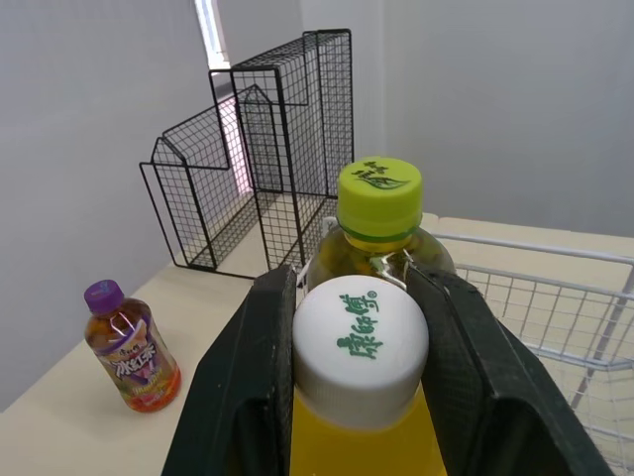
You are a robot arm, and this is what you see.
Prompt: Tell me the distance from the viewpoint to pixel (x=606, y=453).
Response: 328 mm

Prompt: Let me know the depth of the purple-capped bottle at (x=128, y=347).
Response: 359 mm

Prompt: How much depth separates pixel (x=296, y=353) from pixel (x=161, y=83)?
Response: 654 mm

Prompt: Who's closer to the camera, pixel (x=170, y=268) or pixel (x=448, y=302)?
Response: pixel (x=448, y=302)

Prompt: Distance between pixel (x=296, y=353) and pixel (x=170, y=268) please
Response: 590 mm

